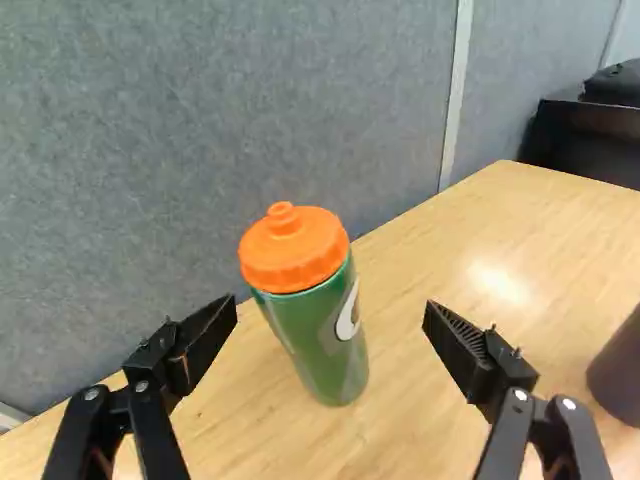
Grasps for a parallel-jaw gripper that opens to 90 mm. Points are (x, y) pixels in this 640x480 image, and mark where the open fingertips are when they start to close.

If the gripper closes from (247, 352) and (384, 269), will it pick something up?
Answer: No

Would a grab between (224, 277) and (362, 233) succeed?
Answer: Yes

